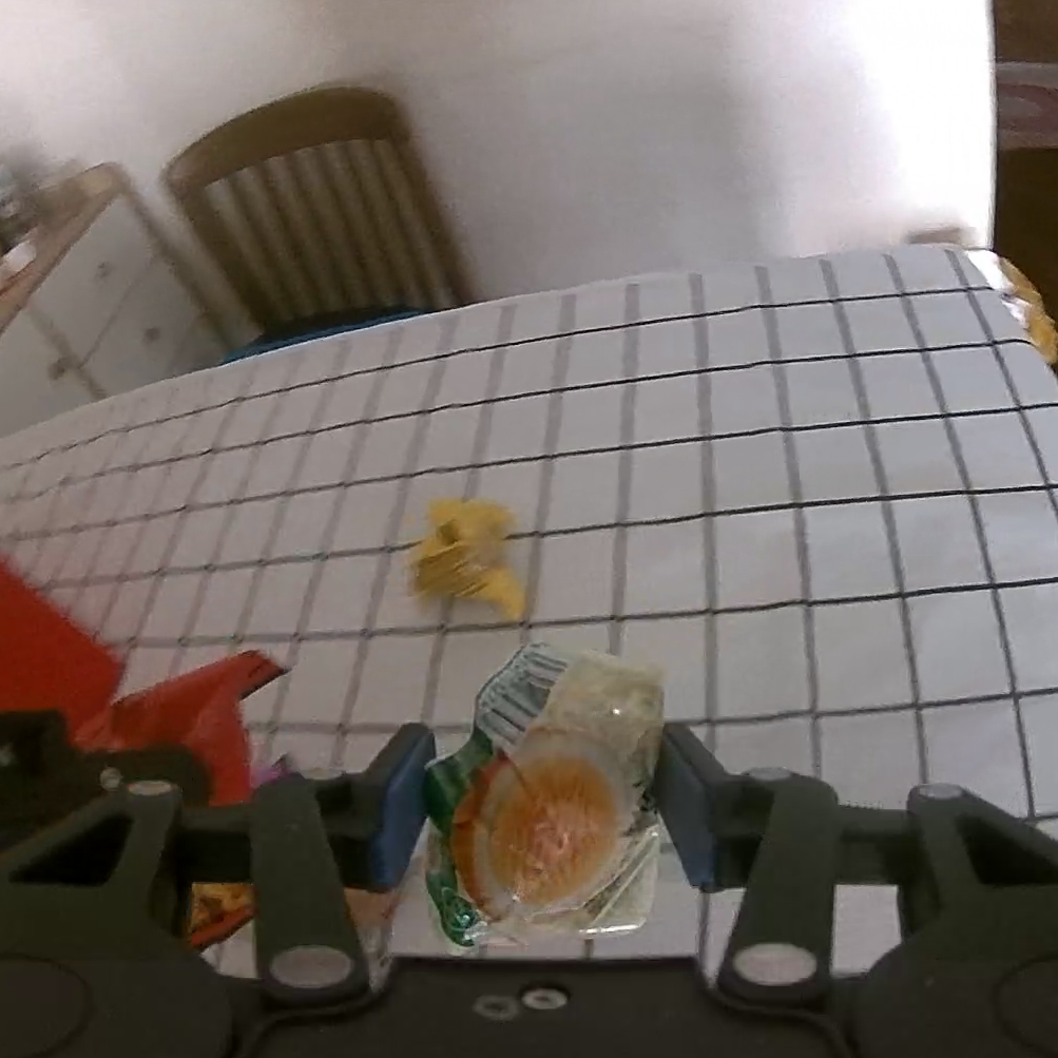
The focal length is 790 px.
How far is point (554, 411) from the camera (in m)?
0.387
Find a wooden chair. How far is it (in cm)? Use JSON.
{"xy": [320, 210], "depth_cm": 101.0}
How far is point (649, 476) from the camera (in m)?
0.345
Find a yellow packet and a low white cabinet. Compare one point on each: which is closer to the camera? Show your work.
Yellow packet: at (465, 555), depth ~ 30.4 cm
Low white cabinet: at (66, 302), depth ~ 87.6 cm
Compare the depths: 30.4 < 87.6
Answer: yellow packet
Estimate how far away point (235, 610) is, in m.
0.371
